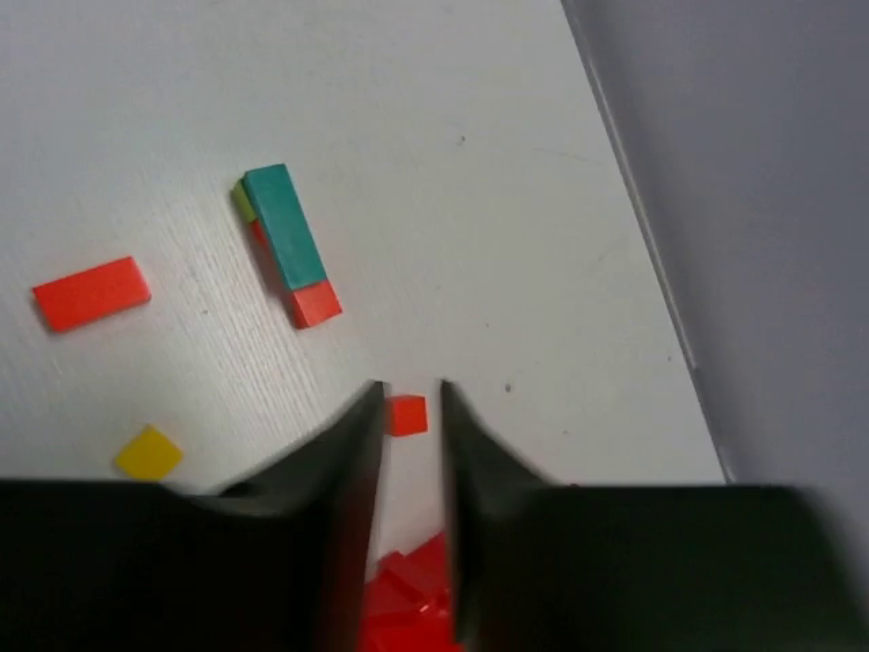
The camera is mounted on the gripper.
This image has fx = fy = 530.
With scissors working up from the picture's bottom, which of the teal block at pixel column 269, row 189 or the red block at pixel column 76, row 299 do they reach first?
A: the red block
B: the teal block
A
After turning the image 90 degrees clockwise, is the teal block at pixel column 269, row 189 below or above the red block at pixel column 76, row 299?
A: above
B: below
B
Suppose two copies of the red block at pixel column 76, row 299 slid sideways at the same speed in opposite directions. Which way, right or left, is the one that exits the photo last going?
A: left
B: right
B
